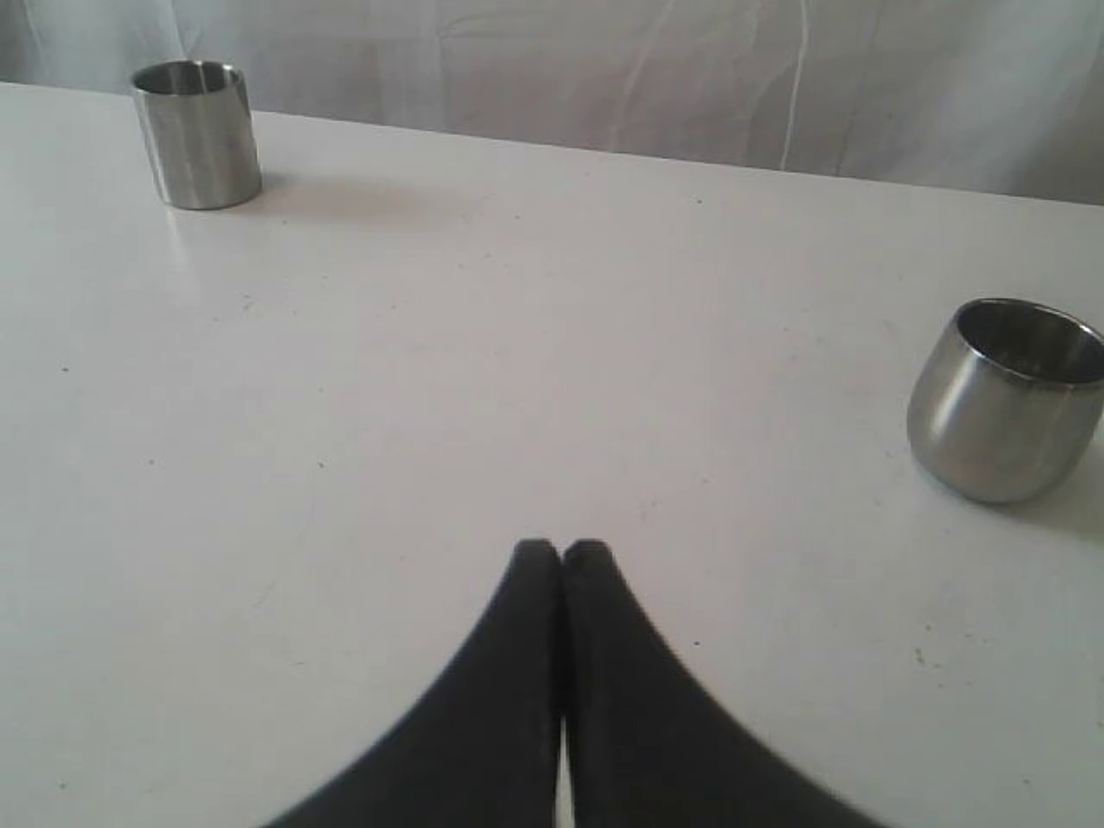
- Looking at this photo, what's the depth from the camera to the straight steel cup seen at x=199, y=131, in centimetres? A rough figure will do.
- Approximately 57 cm.
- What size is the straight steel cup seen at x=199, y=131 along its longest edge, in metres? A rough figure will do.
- Approximately 0.11 m.
